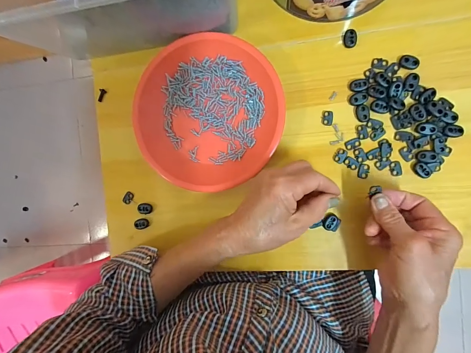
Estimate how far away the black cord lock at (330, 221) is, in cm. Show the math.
Opposite edges: (331, 212), (331, 231)
Actual size ≈ 2.4 cm
Apparent size = 231 - 212 = 19 px
Focal length ≈ 260 px
Distance = focal length × actual size / apparent size = 260 × 2.4 / 19 = 32.8 cm
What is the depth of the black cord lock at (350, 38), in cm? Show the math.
Opposite edges: (349, 29), (349, 48)
Actual size ≈ 2.4 cm
Apparent size = 48 - 29 = 19 px
Distance = focal length × actual size / apparent size = 260 × 2.4 / 19 = 32.8 cm
